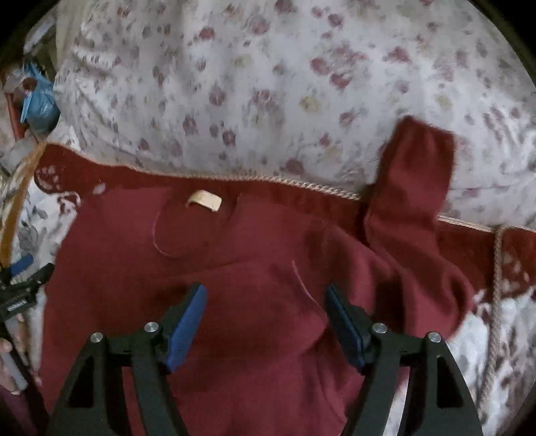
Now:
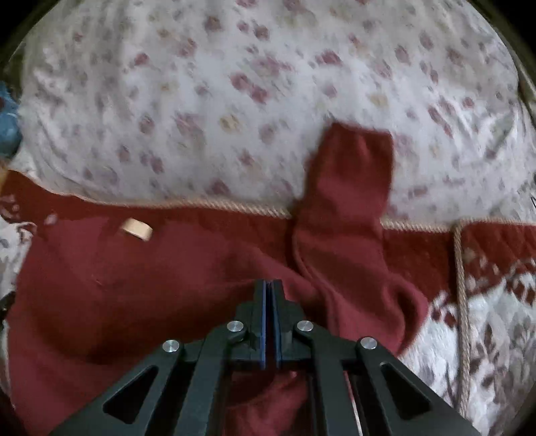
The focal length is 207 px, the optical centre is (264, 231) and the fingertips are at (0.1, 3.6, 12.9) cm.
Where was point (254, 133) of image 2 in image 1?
[334, 117]
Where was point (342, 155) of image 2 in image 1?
[414, 150]
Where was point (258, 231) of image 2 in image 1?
[331, 210]
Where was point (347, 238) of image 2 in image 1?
[410, 228]
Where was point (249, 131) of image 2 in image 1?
[329, 114]
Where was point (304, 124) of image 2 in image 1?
[379, 115]
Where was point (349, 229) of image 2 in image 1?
[414, 219]
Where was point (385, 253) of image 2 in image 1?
[439, 245]
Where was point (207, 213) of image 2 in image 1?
[281, 188]
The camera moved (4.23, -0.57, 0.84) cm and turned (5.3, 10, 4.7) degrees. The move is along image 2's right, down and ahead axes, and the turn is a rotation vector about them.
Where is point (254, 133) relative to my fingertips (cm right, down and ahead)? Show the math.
In image 1: (334, 117)
Lens distortion: too large to triangulate
Depth by eye ≈ 20.7 cm
Right of the camera ≈ -1.1 cm
Down from the camera ≈ -10.6 cm
Offset = (right, down, depth) - fingertips = (-1.1, -10.6, 20.7) - (0.1, 3.6, 12.9) = (-1.2, -14.2, 7.8) cm
Would the fingertips close on that exact spot? no
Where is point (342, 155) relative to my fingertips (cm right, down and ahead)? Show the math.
In image 1: (414, 150)
Lens distortion: too large to triangulate
Depth by eye ≈ 19.6 cm
Right of the camera ≈ 8.3 cm
Down from the camera ≈ -7.9 cm
Offset = (right, down, depth) - fingertips = (8.3, -7.9, 19.6) - (0.1, 3.6, 12.9) = (8.2, -11.5, 6.7) cm
Would the fingertips close on that exact spot? no
